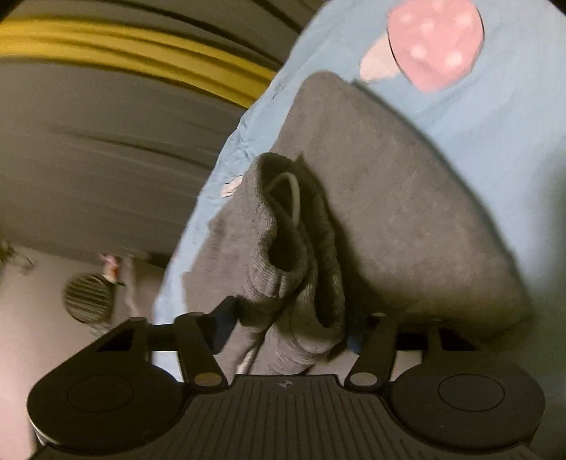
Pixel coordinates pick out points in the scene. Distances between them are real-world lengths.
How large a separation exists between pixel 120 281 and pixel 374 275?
2.270 meters

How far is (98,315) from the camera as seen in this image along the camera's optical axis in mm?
1828

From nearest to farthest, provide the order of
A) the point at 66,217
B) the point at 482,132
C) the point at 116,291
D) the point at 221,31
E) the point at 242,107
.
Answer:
the point at 482,132 → the point at 221,31 → the point at 242,107 → the point at 66,217 → the point at 116,291

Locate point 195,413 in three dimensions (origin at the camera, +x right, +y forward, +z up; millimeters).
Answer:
(-18, 43, -37)

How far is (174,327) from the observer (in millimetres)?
82

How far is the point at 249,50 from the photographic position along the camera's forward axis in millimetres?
952

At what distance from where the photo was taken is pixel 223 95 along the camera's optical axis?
1057 millimetres

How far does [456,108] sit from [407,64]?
6.5cm

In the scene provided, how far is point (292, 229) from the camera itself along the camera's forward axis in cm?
13.5

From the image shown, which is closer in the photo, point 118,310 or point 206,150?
point 206,150

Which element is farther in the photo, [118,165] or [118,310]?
[118,310]

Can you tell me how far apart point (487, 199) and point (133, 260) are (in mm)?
2060

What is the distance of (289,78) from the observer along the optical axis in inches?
13.97

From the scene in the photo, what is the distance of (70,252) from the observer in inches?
67.82

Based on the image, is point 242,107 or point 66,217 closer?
point 242,107

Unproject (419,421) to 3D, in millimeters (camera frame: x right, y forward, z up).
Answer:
(28, 38, -38)

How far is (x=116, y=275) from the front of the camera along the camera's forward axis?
193.2 centimetres

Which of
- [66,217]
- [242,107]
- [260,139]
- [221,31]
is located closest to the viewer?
[260,139]

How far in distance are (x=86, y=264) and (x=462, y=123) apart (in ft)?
8.738

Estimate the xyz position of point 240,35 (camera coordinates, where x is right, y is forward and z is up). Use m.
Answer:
(-0.194, 0.898, 0.884)

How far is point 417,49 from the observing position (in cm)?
14.3

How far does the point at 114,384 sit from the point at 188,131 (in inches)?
52.73

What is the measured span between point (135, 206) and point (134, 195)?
95mm
